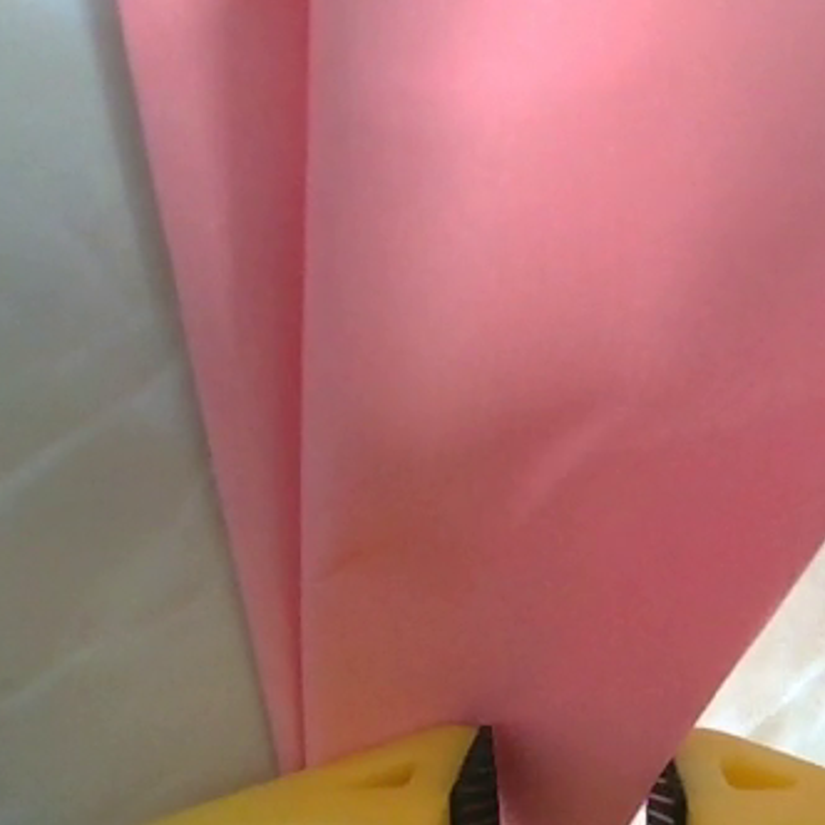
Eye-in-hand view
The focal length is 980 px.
Determine the lateral and vertical displacement of the end effector required to align it with the paper plane at (602, 309) in the end effector's frame.
A) 0.3cm to the right, then 4.1cm down
B) 0.3cm to the right, then 4.1cm up
B)
How deep is the paper plane at (602, 309) relative to the fingertips, in the gripper's pointing direction? Give it in cm.
1.6cm.
